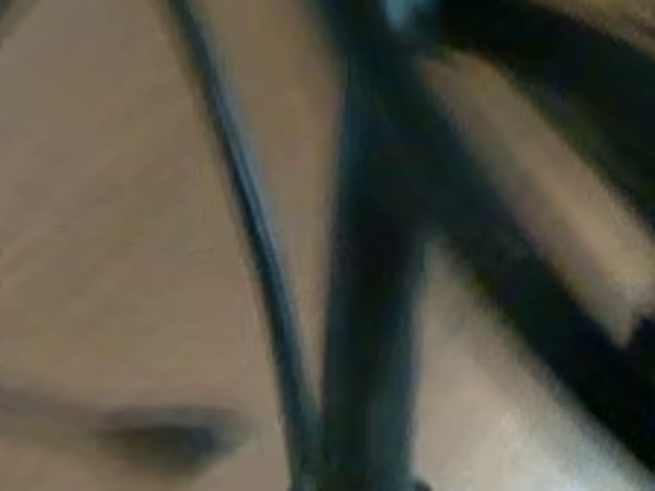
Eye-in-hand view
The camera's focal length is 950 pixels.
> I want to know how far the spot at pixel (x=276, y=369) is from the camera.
14.8in from the camera.
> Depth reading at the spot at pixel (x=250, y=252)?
About 16.1in.
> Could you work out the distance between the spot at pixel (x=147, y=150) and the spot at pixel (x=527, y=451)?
8.2in or so.
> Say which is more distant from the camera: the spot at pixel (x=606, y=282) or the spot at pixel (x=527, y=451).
Looks like the spot at pixel (x=606, y=282).
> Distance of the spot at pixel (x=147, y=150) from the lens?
Estimated at 16.9in.
